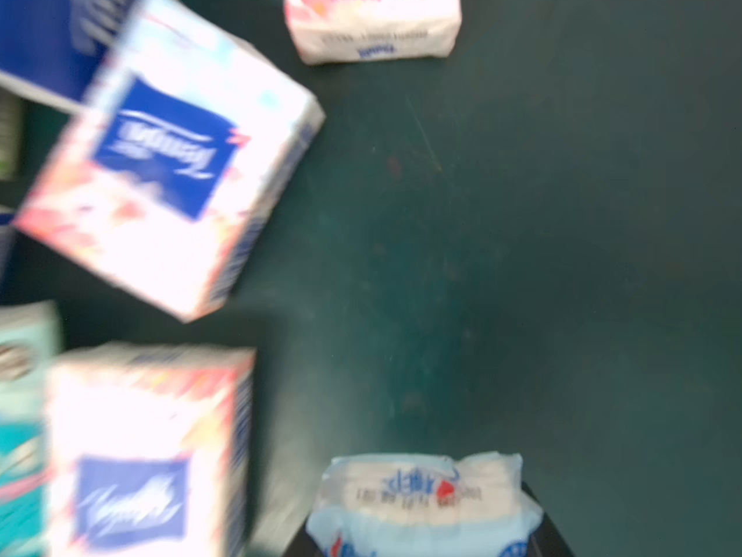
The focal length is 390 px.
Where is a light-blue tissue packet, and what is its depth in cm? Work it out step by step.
Location: (423, 525)
Edge pixels: (320, 547), (527, 547)
Apparent span = 527 − 320 = 207 px
True span ≈ 3.7 cm
Depth = focal length × true span ÷ apparent span = 390 × 3.7 ÷ 207 = 7.0 cm
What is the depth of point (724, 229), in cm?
18.0
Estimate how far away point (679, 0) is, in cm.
17.1
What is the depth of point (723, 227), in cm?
18.0
